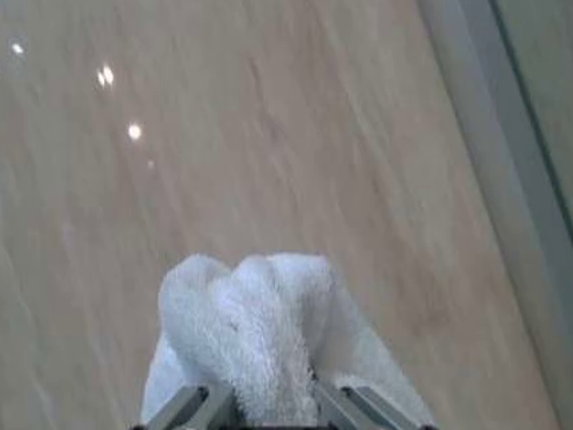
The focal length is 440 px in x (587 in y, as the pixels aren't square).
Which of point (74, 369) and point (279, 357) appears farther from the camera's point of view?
point (74, 369)

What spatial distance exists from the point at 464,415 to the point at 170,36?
0.294m

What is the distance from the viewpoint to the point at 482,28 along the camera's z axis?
30.5 centimetres

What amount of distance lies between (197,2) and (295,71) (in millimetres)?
83

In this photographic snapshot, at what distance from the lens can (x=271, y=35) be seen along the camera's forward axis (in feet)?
1.063

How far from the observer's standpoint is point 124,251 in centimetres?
29.8

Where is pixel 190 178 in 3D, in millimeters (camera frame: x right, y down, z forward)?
(-70, -20, 308)

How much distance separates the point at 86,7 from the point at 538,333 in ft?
1.199

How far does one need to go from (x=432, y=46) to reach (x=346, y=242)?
12.7cm

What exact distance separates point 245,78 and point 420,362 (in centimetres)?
19.8

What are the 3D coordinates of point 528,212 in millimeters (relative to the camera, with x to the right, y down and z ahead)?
(156, -1, 297)

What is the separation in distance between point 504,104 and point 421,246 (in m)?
0.087

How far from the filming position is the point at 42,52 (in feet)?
0.997

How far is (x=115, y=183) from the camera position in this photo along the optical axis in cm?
30.1

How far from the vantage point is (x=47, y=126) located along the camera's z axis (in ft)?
0.983

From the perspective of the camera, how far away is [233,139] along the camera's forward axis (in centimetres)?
31.4

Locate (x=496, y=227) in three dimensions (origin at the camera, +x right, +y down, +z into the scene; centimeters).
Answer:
(14.6, 0.7, 31.9)

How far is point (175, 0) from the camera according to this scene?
1.045 ft

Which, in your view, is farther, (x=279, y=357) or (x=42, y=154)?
(x=42, y=154)

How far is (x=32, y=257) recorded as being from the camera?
0.953 feet
